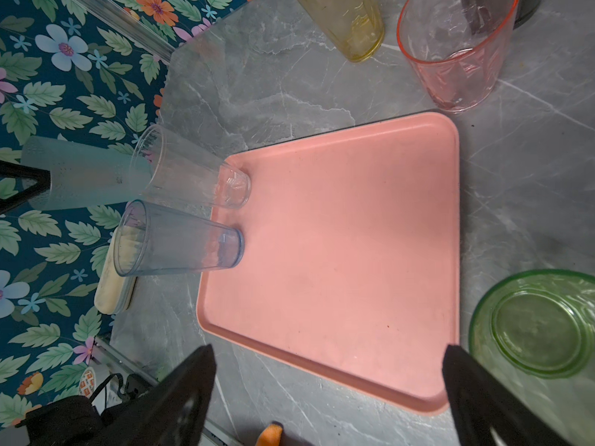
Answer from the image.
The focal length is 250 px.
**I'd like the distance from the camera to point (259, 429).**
~0.332 m.

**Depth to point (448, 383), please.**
~0.087 m.

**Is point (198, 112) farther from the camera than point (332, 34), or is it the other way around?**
Point (198, 112).

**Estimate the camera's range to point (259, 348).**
~0.345 m.

